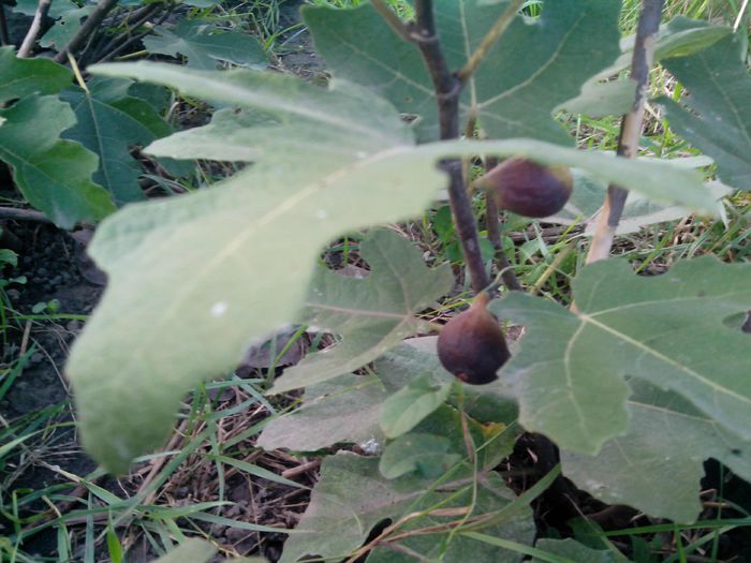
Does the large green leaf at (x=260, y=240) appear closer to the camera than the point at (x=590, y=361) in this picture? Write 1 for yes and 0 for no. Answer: 1
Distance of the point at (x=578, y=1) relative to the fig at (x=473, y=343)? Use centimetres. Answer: ~18.2 centimetres
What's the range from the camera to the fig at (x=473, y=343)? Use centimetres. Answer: ~54.6 centimetres
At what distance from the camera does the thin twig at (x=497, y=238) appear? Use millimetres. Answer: ~593 millimetres
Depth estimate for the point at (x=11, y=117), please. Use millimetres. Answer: ~777 millimetres
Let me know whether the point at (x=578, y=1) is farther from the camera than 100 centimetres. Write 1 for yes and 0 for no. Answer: 0
